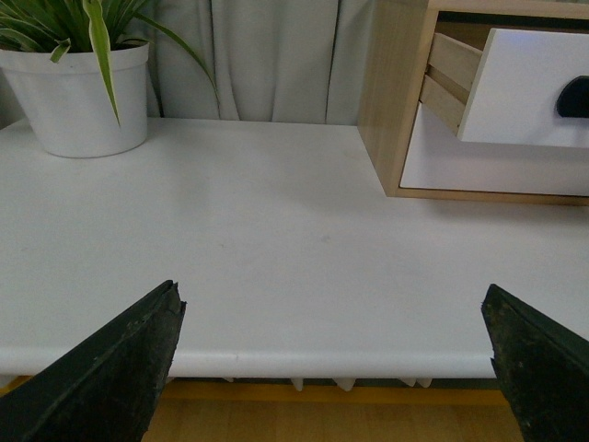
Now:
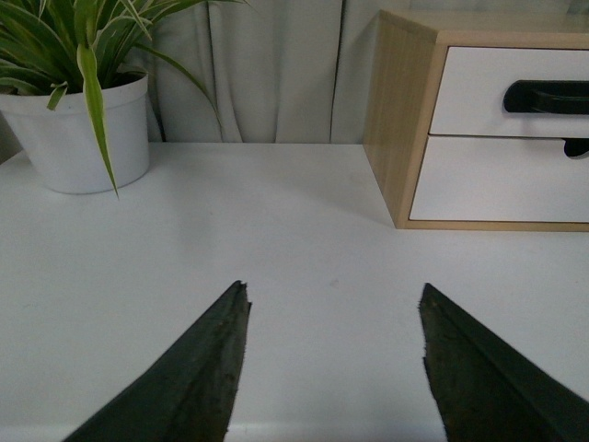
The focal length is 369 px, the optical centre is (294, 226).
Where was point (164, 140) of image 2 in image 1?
[162, 116]
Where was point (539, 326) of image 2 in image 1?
[520, 280]
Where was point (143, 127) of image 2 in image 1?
[142, 96]
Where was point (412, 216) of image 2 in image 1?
[402, 184]
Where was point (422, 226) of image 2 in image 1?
[412, 195]
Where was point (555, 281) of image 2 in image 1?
[537, 244]
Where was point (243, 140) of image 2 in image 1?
[240, 118]
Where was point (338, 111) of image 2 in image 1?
[333, 92]
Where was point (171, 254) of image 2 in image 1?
[167, 212]
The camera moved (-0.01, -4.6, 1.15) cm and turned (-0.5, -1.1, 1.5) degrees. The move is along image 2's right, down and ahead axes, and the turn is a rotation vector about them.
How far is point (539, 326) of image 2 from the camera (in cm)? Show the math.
Match in image 1: (520, 280)
Lens distortion: small
Corrected for the turn = (520, 280) rotated by (0.5, 1.1, -1.5) degrees = (531, 271)
Parallax in y = 271 − 326 = -55 px
Pixels from centre = 271 − 226 = 45 px
Depth = (focal length × move down − pixels from centre × move ahead) ÷ parallax = (369 × (-4.6) − 45 × 1.15) ÷ (-55) = (-1697.4 − 51.75) ÷ (-55) = -1749.15 ÷ (-55) = 31.8 cm
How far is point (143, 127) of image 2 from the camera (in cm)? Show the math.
Match in image 1: (142, 96)
Lens distortion: small
Corrected for the turn = (142, 96) rotated by (0.5, 1.1, -1.5) degrees = (146, 97)
Parallax in y = 97 − 127 = -30 px
Pixels from centre = 97 − 226 = -129 px
Depth = (focal length × move down − pixels from centre × move ahead) ÷ parallax = (369 × (-4.6) − (-129) × 1.15) ÷ (-30) = (-1697.4 − (-148.35)) ÷ (-30) = -1549.05 ÷ (-30) = 51.6 cm
